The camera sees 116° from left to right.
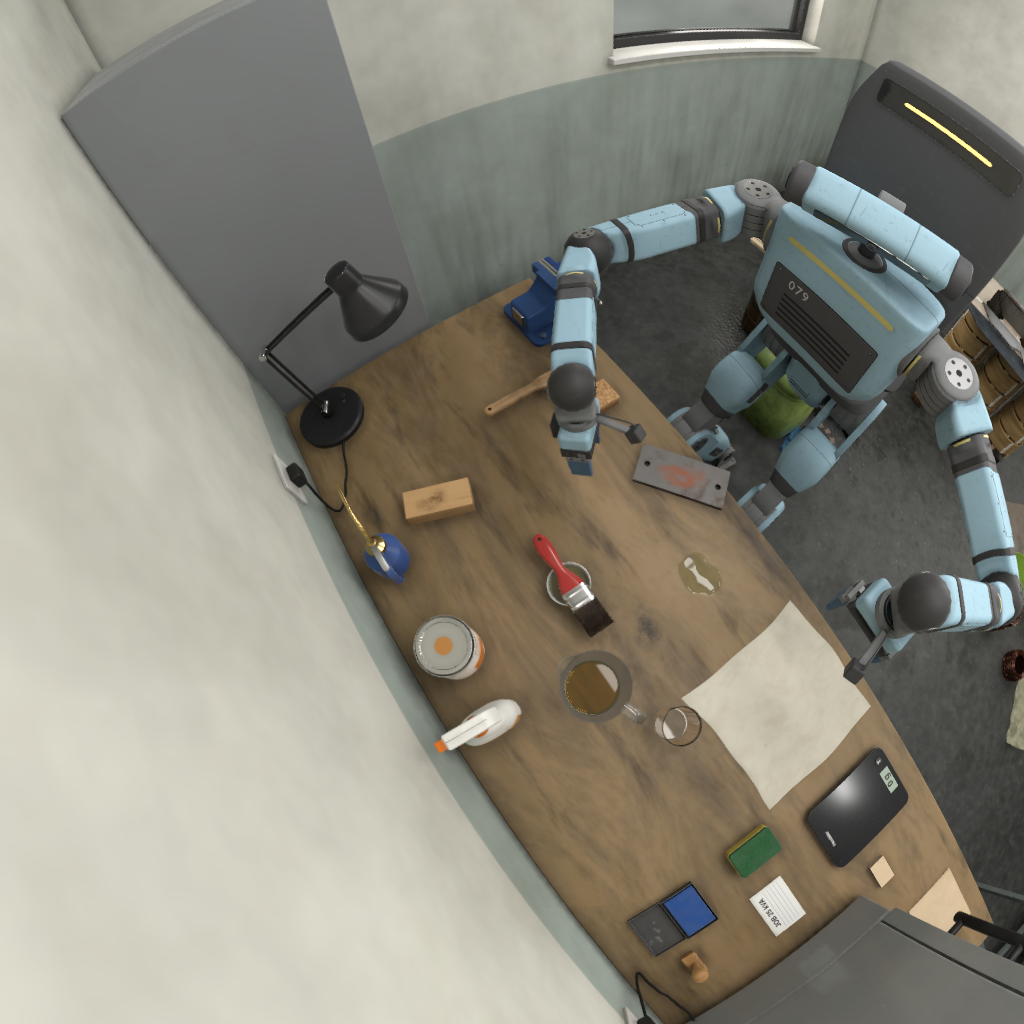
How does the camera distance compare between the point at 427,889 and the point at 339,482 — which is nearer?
the point at 427,889

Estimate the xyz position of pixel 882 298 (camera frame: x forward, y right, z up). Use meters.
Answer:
(0.686, 0.671, 0.387)

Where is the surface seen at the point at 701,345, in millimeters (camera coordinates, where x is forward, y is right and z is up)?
(2233, 915, 804)

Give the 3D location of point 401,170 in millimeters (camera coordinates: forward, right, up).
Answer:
(1488, -394, 1218)

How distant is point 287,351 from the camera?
1.065 m

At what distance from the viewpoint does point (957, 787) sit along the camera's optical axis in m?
1.355

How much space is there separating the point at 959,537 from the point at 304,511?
268.6 cm

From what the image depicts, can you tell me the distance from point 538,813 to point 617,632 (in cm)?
37.7

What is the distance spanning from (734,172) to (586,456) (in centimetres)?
274.0

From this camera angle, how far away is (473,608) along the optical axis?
3.186 ft

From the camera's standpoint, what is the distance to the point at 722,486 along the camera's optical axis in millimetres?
1003

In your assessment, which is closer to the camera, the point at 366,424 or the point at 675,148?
the point at 366,424

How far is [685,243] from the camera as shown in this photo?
926mm

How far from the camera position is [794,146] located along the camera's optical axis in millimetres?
2332

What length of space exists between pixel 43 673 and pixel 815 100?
3.871 m

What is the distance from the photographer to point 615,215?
7.360ft

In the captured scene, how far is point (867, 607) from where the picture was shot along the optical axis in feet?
1.810

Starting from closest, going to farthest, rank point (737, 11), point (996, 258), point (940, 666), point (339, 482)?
point (996, 258), point (339, 482), point (940, 666), point (737, 11)

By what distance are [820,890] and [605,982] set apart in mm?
478

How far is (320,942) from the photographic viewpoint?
0.709ft

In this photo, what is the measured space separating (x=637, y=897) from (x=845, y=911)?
46.0cm

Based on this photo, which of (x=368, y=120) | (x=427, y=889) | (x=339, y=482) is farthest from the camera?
(x=368, y=120)

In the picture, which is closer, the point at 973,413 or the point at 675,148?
the point at 973,413
